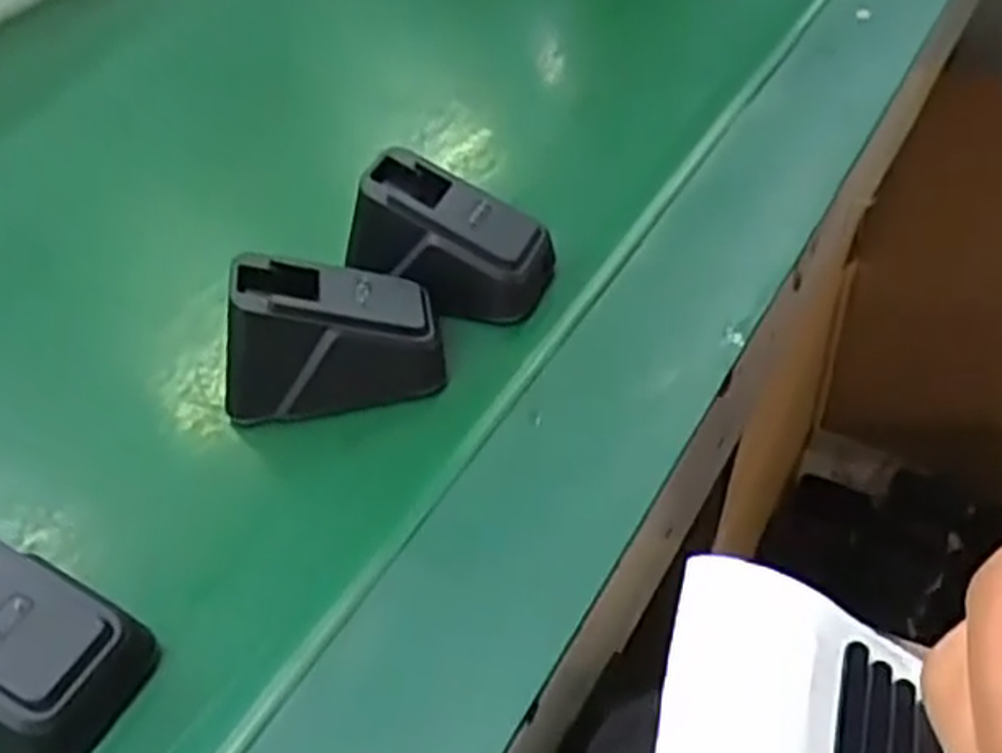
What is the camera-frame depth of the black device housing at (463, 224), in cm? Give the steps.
Edges: (356, 195), (543, 294)
True size parallel to the image plane ≈ 7.2 cm
Size in pixels = √((543 - 356)² + (294 - 195)²) = 212 px
Focal length ≈ 1030 px
Distance = focal length × true size / size in pixels = 1030 × 7.2 / 212 = 35.0 cm
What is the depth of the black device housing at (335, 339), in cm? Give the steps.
Edges: (226, 339), (442, 339)
True size parallel to the image plane ≈ 6.7 cm
Size in pixels = 442 - 226 = 216 px
Distance = focal length × true size / size in pixels = 1030 × 6.7 / 216 = 31.9 cm
